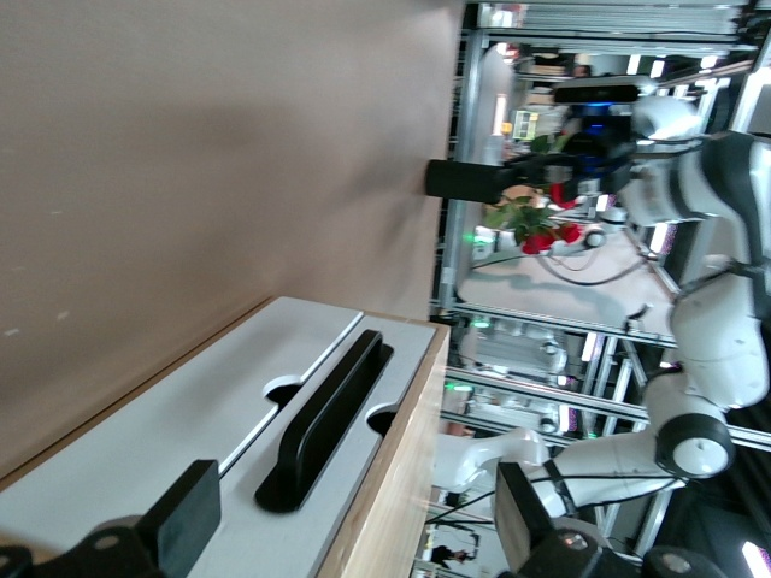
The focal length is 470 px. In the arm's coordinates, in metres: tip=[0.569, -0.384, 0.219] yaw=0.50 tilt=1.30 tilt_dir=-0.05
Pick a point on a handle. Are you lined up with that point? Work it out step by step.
Handle: pixel (325, 414)
Where the gripper would land, going straight down: left of the picture
Gap right in the picture ≈ 0.094 m
Gap up in the picture ≈ -0.098 m
Picture right, in the arm's axes = (cos(yaw), sin(yaw)) = (cos(0.50), sin(0.50)) = (0.878, 0.479)
Picture up, in the arm's axes = (-sin(yaw), cos(yaw)) = (-0.479, 0.878)
Move = gap right × picture right + gap up × picture up = 0.094 × (0.878, 0.479) + (-0.098) × (-0.479, 0.878) = (0.129, -0.041) m
Target = tip + move = (0.569, -0.384) + (0.129, -0.041) = (0.698, -0.425) m
Length of the move = √(0.129² + (-0.041)²) = 0.135 m
Lined up (within 0.02 m)? 0.135 ≥ 0.02, so no
